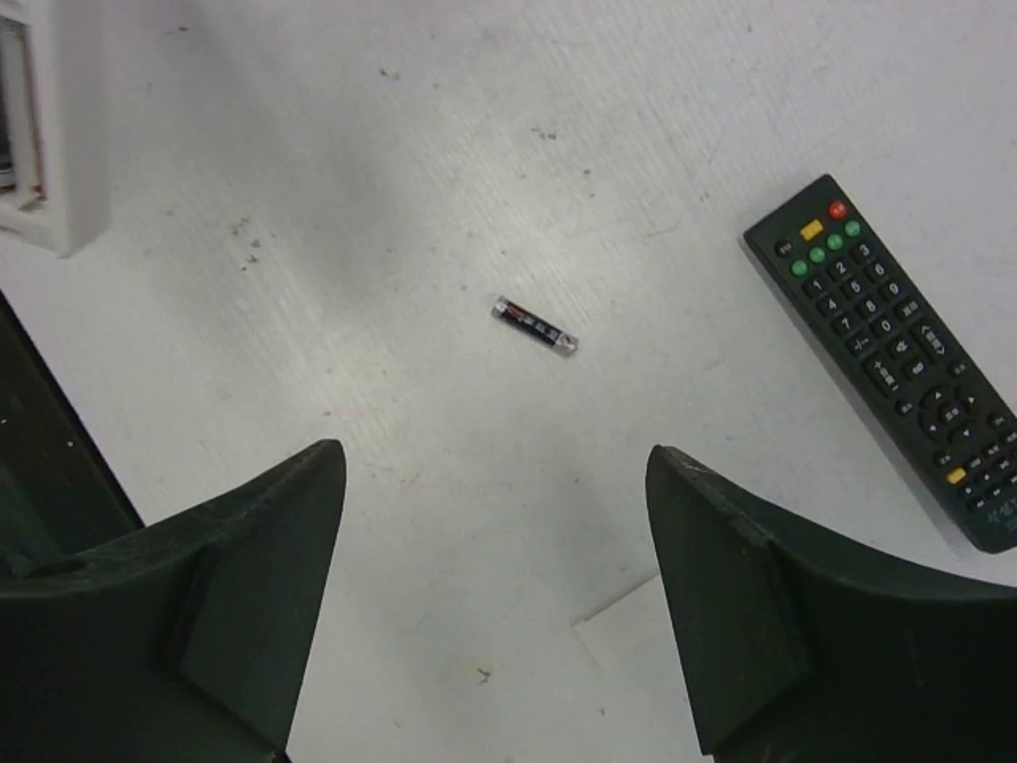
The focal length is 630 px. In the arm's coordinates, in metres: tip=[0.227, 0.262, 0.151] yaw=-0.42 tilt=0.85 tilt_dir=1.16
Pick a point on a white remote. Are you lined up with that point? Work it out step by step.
White remote: at (40, 143)
Going straight down, the gripper lands at: (502, 412)
Offset right in the picture ≈ -0.107 m
Offset up in the picture ≈ 0.074 m
Picture right, in the arm's axes = (cos(yaw), sin(yaw)) = (cos(-0.42), sin(-0.42)) = (0.913, -0.408)
Picture up, in the arm's axes = (-sin(yaw), cos(yaw)) = (0.408, 0.913)
Move = offset right * picture right + offset up * picture up = -0.107 * (0.913, -0.408) + 0.074 * (0.408, 0.913) = (-0.067, 0.111) m
Target = tip + move = (0.227, 0.262) + (-0.067, 0.111) = (0.160, 0.373) m
Distance to move = sqrt((-0.067)^2 + 0.111^2) = 0.130 m
Lined up (within 0.02 m)? 0.130 >= 0.02, so no
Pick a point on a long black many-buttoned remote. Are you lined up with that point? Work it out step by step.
Long black many-buttoned remote: at (898, 358)
Going straight down, the gripper lands at: (502, 412)
Offset right in the picture ≈ 0.176 m
Offset up in the picture ≈ 0.026 m
Picture right, in the arm's axes = (cos(yaw), sin(yaw)) = (cos(-0.42), sin(-0.42)) = (0.913, -0.408)
Picture up, in the arm's axes = (-sin(yaw), cos(yaw)) = (0.408, 0.913)
Move = offset right * picture right + offset up * picture up = 0.176 * (0.913, -0.408) + 0.026 * (0.408, 0.913) = (0.171, -0.048) m
Target = tip + move = (0.227, 0.262) + (0.171, -0.048) = (0.398, 0.214) m
Distance to move = sqrt(0.171^2 + (-0.048)^2) = 0.178 m
Lined up (within 0.02 m)? 0.178 >= 0.02, so no
